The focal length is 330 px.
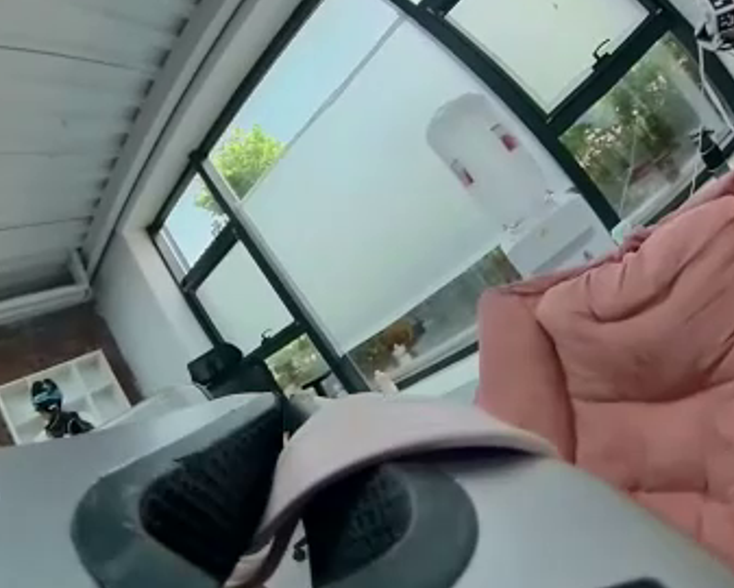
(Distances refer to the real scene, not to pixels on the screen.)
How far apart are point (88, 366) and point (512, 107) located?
151.94 inches

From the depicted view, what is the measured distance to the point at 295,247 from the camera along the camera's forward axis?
2.180 meters

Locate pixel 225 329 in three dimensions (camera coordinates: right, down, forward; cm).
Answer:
(-117.8, 33.5, 263.4)

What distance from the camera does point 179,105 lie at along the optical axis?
5.771ft

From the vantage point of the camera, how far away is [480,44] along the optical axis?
1384 mm

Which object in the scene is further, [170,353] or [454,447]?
[170,353]

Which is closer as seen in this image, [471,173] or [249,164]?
[471,173]

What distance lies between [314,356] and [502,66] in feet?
6.842

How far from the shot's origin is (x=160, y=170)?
82.29 inches

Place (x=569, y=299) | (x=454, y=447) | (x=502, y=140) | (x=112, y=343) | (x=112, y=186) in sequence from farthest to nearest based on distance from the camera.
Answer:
(x=112, y=343) > (x=112, y=186) > (x=502, y=140) > (x=569, y=299) > (x=454, y=447)

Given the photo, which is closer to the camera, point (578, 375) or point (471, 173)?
point (578, 375)

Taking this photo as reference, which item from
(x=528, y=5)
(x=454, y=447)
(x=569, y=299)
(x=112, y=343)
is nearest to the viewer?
(x=454, y=447)

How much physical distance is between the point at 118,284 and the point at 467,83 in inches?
129.71

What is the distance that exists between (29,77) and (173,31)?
3.108 ft

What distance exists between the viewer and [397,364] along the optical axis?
2.201 meters

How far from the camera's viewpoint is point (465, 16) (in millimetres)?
1360

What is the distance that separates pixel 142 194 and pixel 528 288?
2.726 meters

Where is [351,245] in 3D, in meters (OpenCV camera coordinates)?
(-0.089, -0.301, 2.041)

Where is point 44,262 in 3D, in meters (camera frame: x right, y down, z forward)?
(-3.186, -0.187, 2.306)

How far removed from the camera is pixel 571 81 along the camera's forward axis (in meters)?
1.337

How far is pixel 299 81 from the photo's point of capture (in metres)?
1.811

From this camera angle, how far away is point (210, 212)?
2.352m

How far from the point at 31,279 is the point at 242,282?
94.40 inches
